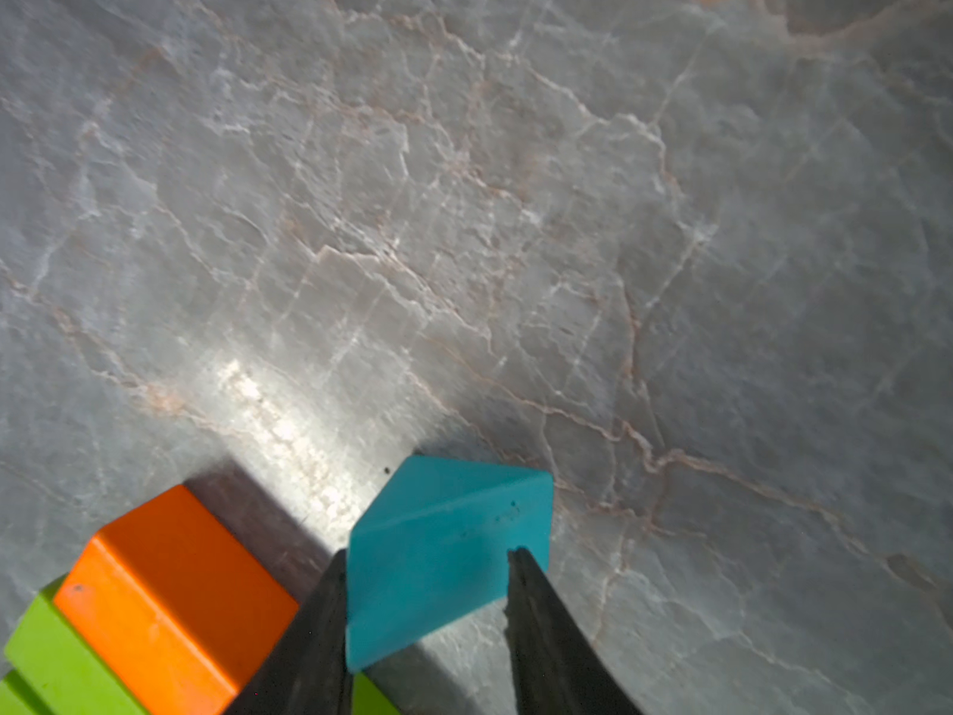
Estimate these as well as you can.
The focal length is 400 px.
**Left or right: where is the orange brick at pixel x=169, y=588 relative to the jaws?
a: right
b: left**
b

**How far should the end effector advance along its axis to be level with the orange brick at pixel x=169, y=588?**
8 millimetres

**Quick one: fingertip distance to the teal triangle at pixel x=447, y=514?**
18 millimetres

